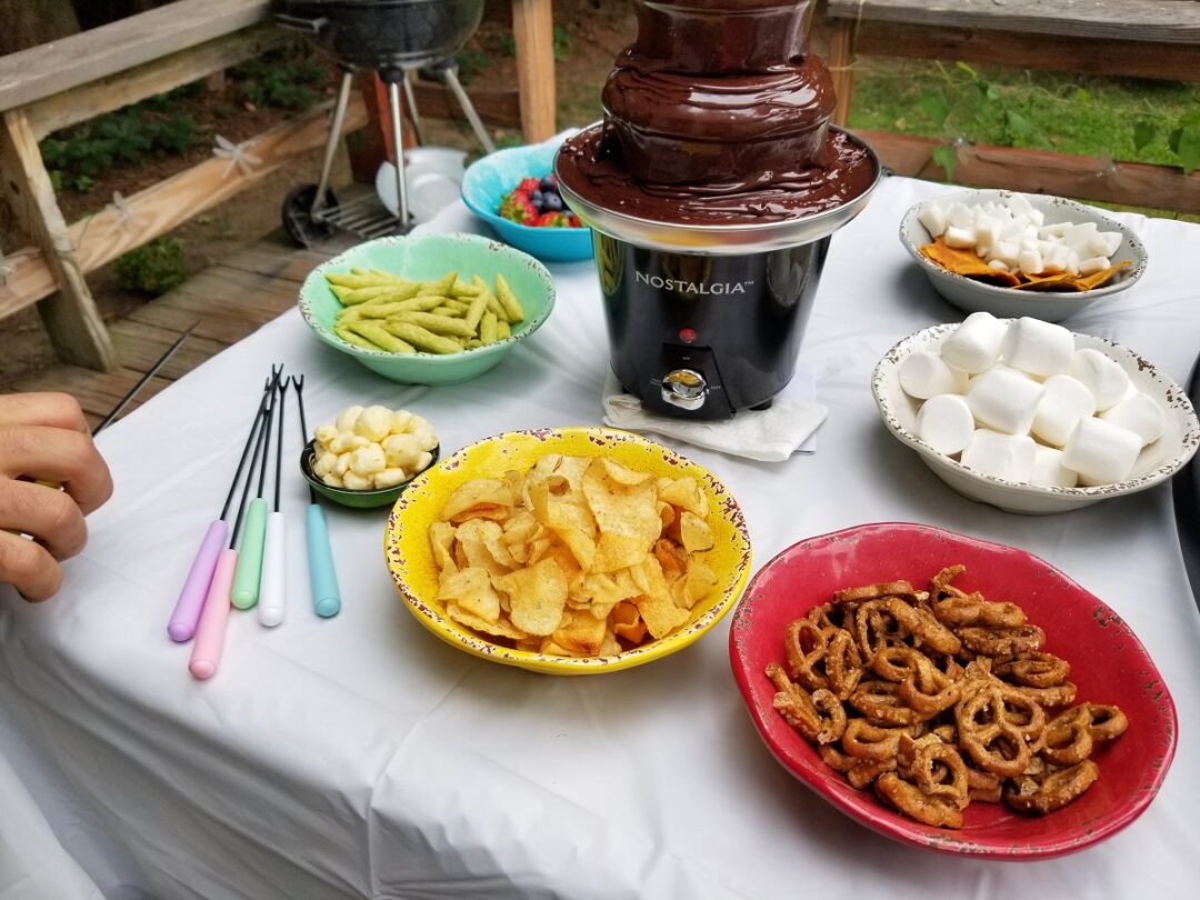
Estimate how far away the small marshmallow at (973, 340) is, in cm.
57.2
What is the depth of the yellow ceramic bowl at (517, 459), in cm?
47.8
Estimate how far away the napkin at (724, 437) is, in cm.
62.0
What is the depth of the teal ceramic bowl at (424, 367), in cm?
66.5
